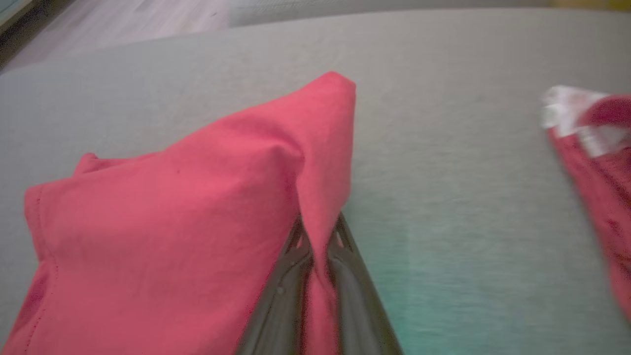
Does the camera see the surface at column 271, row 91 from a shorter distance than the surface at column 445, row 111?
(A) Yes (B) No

B

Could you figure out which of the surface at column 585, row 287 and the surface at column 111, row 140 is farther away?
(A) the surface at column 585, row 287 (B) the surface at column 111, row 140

B

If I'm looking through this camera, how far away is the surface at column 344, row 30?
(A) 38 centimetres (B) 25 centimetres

B

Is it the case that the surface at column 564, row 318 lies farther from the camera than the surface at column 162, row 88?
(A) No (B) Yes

A

